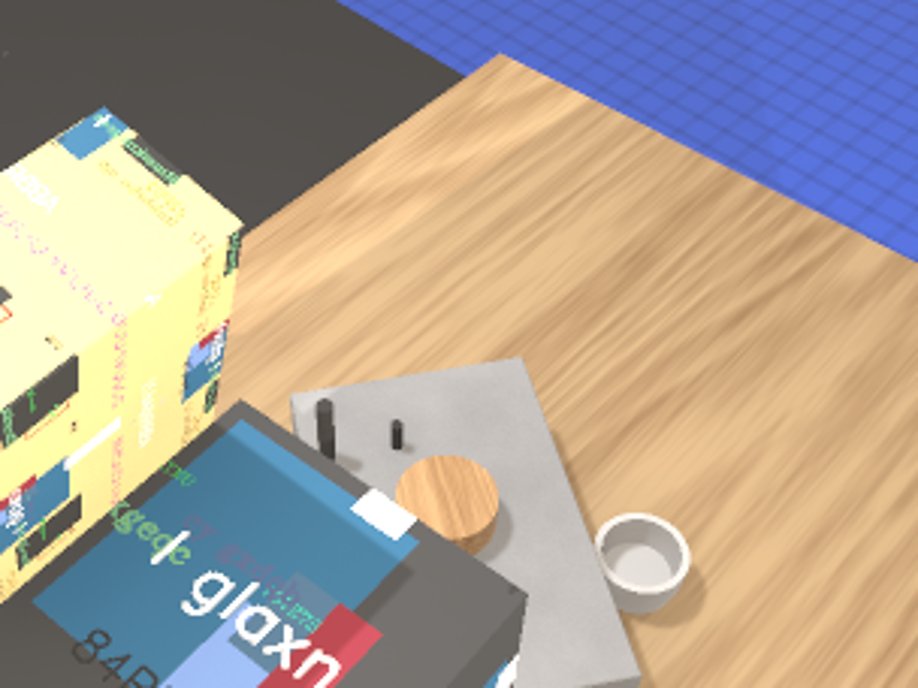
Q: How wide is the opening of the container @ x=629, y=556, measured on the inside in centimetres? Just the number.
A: 3
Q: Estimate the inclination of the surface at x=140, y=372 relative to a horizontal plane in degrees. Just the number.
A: 76
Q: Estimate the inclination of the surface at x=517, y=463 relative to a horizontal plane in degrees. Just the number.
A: 0
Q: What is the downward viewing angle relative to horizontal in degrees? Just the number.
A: 48
